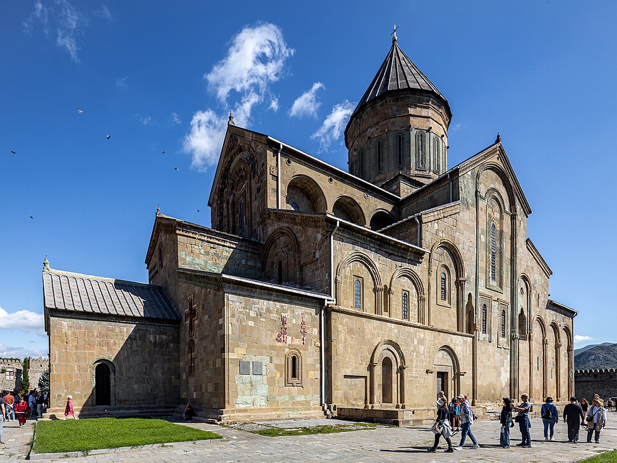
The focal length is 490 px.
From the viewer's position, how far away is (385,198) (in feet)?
99.2

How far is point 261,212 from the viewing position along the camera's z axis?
24.8 m

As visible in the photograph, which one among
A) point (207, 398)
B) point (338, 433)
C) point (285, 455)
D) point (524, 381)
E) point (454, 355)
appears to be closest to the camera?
point (285, 455)

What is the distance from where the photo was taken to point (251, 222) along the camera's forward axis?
26.1 m

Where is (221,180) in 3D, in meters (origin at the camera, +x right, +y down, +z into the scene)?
(-5.31, -3.14, 30.16)

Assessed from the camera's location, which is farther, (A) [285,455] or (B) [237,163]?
(B) [237,163]

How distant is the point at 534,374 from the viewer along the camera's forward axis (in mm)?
30615

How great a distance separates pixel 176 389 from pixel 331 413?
22.8ft

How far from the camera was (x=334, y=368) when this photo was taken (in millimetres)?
18547

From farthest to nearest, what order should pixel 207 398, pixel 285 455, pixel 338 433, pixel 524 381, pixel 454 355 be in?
pixel 524 381
pixel 454 355
pixel 207 398
pixel 338 433
pixel 285 455

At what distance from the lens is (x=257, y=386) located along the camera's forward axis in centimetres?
1675

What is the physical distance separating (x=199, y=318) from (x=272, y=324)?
3301 millimetres

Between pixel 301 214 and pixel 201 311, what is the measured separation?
5.81 metres

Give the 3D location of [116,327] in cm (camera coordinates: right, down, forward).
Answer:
(-791, 396, 2026)

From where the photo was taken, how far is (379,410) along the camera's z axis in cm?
1661

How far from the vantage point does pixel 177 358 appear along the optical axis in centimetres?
2111

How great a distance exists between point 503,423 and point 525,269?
804 inches

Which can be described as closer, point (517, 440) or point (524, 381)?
point (517, 440)

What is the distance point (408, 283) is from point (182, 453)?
14580 millimetres

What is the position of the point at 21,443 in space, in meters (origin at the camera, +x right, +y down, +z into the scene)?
(-7.51, 5.54, 12.87)

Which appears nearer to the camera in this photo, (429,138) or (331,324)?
(331,324)

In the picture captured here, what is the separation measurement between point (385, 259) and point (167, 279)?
10451 mm

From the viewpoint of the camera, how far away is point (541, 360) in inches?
1273
